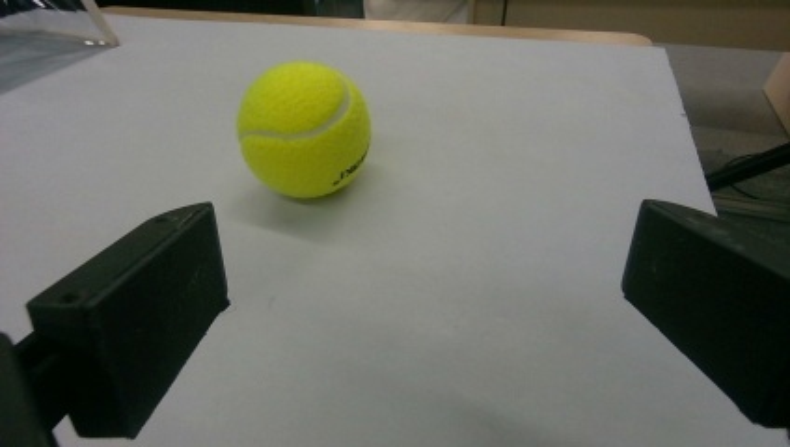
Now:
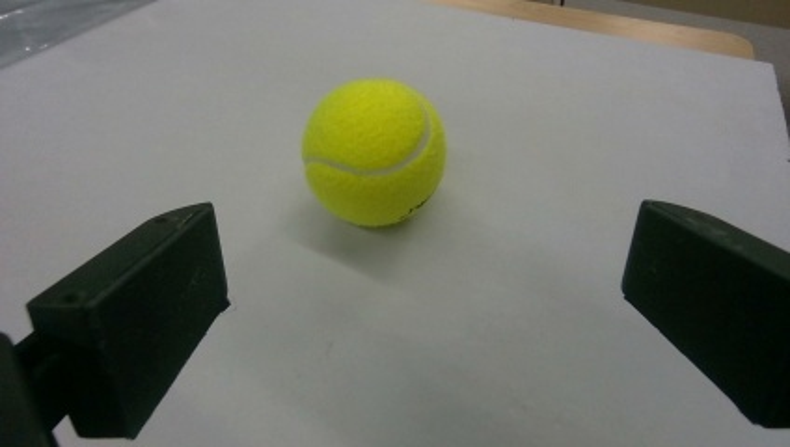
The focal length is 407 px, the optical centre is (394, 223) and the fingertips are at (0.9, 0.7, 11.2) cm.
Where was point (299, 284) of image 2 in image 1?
[242, 253]
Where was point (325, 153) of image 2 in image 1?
[254, 124]
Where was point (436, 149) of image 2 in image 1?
[357, 115]
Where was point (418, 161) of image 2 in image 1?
[340, 123]
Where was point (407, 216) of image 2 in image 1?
[340, 184]
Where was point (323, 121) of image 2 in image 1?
[251, 97]
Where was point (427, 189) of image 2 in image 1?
[354, 152]
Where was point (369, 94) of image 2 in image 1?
[291, 70]
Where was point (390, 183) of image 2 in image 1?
[315, 144]
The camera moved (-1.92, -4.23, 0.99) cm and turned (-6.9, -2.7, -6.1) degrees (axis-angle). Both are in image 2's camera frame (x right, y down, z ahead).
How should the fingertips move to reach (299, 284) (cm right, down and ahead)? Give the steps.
Same point in image 1: (242, 253)
Lens distortion: small
Corrected for the turn = (242, 253) rotated by (6.9, 2.7, 6.1) degrees = (264, 189)
Shift in y = 189 − 284 = -95 px
Pixels from centre = 189 − 223 = -34 px
Depth = (focal length × move down − pixels from centre × move ahead) / shift = (407 × (-4.23) − (-34) × 0.99) / (-95) = (-1721.61 − (-33.66)) / (-95) = -1687.95 / (-95) = 17.8 cm
Right of the camera = (x − centre x) × depth / focal length = (299 − 394) × 17.8 / 407 = -4.2 cm
Down from the camera = (y − centre y) × depth / focal length = (284 − 223) × 17.8 / 407 = 2.7 cm
Offset = (right, down, depth) − fingertips = (-4.2, 2.7, 17.8) − (0.9, 0.7, 11.2) = (-5.1, 2.0, 6.6) cm
Would closing now pinch that exact spot? no
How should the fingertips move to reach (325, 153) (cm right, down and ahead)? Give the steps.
Same point in image 1: (254, 124)
Lens distortion: small
Corrected for the turn = (254, 124) rotated by (6.9, 2.7, 6.1) degrees = (284, 58)
Shift in y = 58 − 153 = -95 px
Pixels from centre = 58 − 223 = -165 px
Depth = (focal length × move down − pixels from centre × move ahead) / shift = (407 × (-4.23) − (-165) × 0.99) / (-95) = (-1721.61 − (-163.35)) / (-95) = -1558.26 / (-95) = 16.4 cm
Right of the camera = (x − centre x) × depth / focal length = (325 − 394) × 16.4 / 407 = -2.8 cm
Down from the camera = (y − centre y) × depth / focal length = (153 − 223) × 16.4 / 407 = -2.8 cm
Offset = (right, down, depth) − fingertips = (-2.8, -2.8, 16.4) − (0.9, 0.7, 11.2) = (-3.7, -3.5, 5.2) cm
Would closing now pinch that exact spot? no
